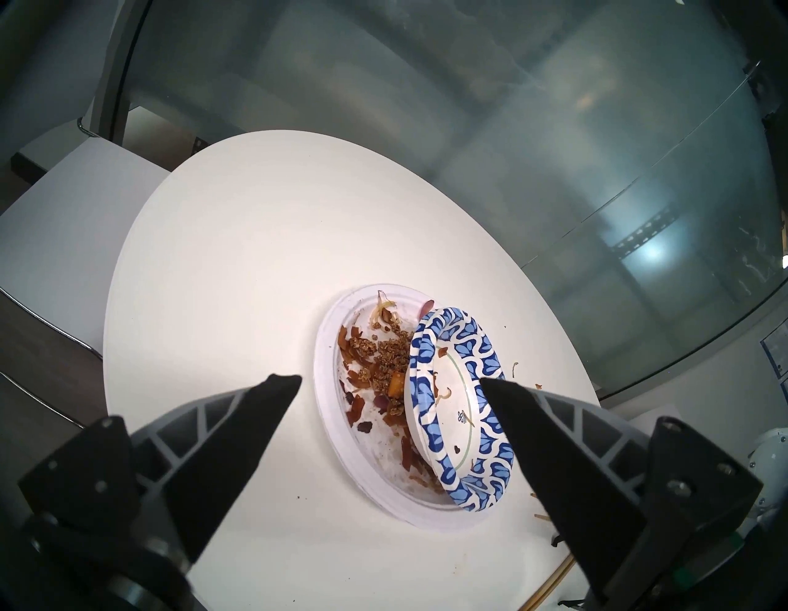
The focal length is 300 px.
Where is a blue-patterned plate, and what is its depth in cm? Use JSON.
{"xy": [452, 405], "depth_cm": 31.7}
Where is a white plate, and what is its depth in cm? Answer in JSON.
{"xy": [326, 374], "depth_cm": 24.0}
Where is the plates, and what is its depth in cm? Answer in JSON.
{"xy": [417, 391], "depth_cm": 21.0}
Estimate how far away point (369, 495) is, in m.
0.20
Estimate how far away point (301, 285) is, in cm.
30.2
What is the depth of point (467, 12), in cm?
56.7
